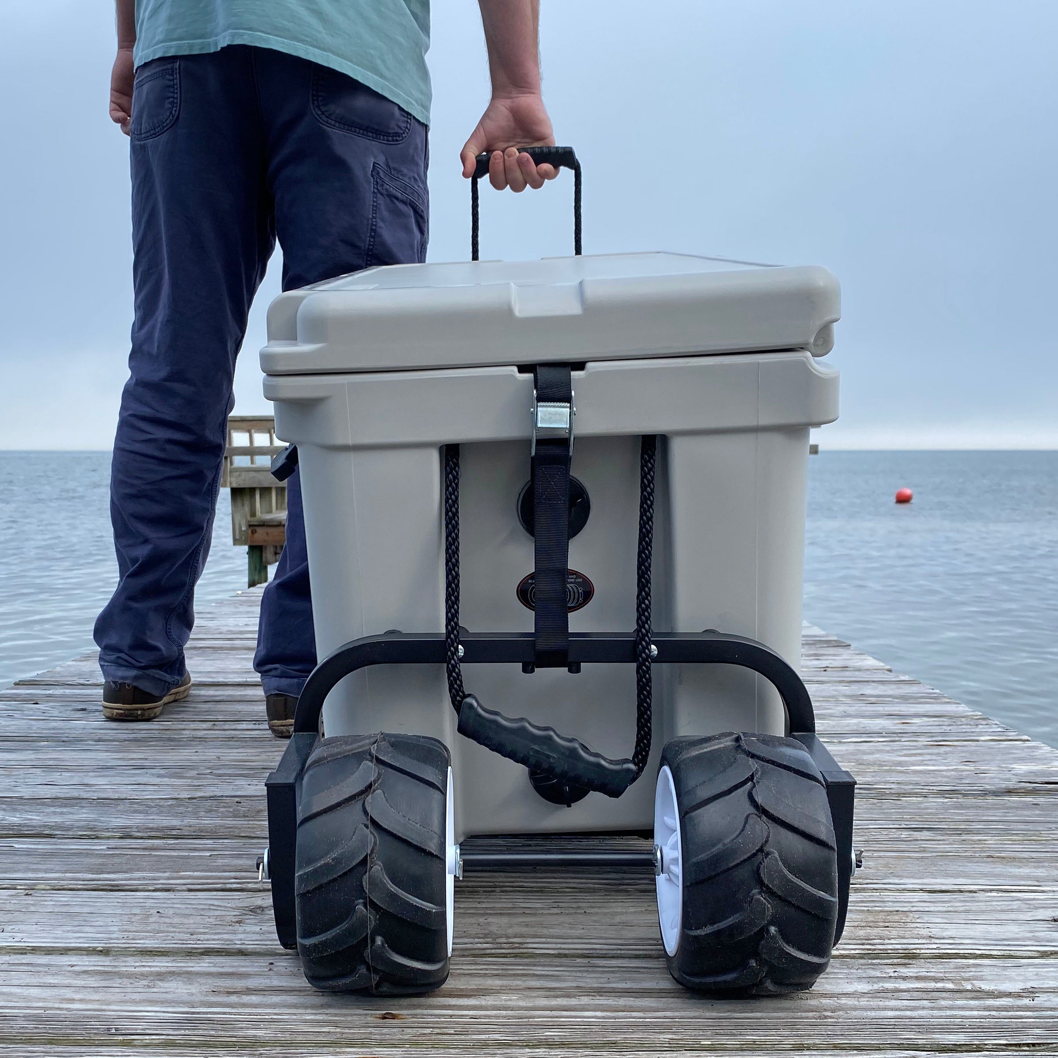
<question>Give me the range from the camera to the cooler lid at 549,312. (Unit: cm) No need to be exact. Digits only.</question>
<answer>102</answer>
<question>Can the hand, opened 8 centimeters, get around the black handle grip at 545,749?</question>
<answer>Yes.</answer>
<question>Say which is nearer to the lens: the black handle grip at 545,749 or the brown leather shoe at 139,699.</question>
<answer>black handle grip</answer>
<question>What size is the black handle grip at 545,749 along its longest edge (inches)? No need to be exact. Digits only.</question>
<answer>6</answer>
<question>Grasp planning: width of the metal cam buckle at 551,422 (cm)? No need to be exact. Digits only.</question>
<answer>4</answer>
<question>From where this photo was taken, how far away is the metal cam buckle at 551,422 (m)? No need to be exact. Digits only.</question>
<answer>1.01</answer>
